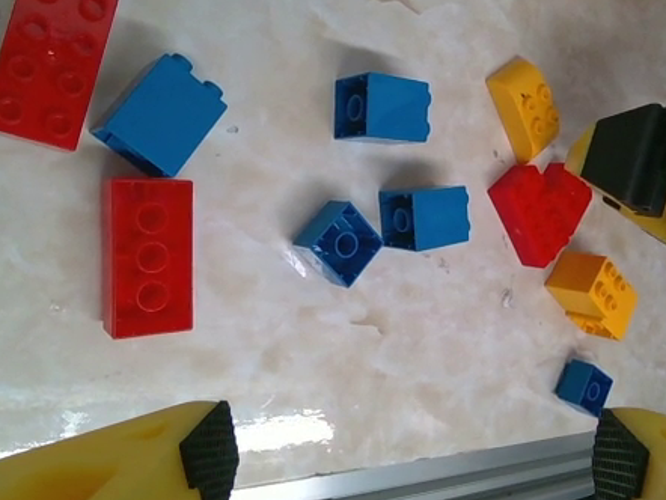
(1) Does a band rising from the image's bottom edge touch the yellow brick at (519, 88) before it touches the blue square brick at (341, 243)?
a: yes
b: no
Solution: b
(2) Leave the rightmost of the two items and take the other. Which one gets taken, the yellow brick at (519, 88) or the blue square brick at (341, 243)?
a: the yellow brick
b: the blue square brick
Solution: b
